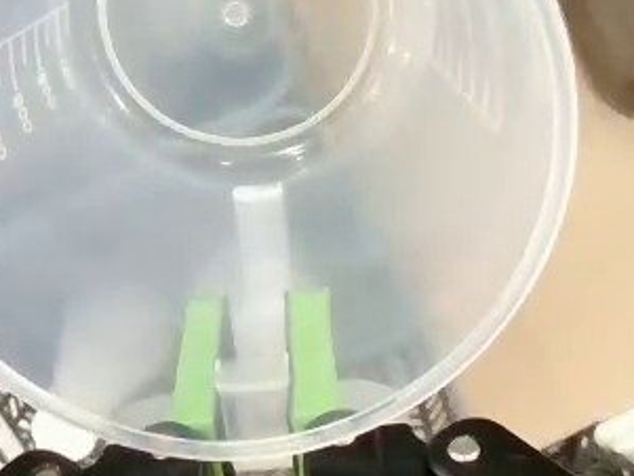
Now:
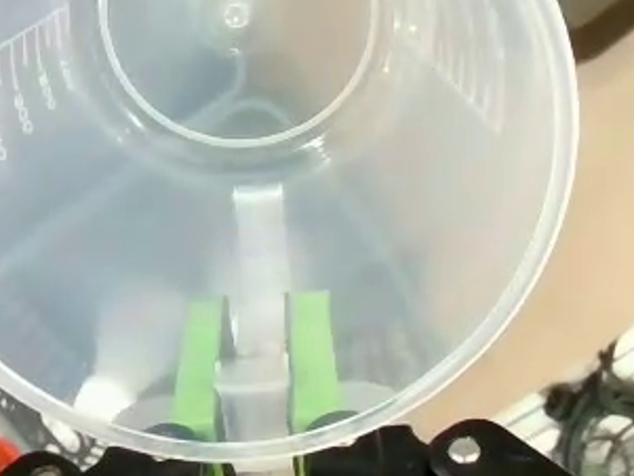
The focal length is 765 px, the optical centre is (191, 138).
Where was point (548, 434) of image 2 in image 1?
out of view
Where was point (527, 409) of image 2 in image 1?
hidden
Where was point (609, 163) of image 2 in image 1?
out of view
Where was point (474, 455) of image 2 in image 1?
on the gripper
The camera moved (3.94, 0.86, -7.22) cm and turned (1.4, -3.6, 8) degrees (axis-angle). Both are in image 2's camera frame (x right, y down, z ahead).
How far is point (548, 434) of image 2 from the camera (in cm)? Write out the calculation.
Match in image 1: out of view, so can't triangulate
Estimated depth ≈ 70.5 cm
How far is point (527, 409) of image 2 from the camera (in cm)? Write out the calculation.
Match in image 1: hidden, so can't triangulate
Estimated depth ≈ 70.8 cm
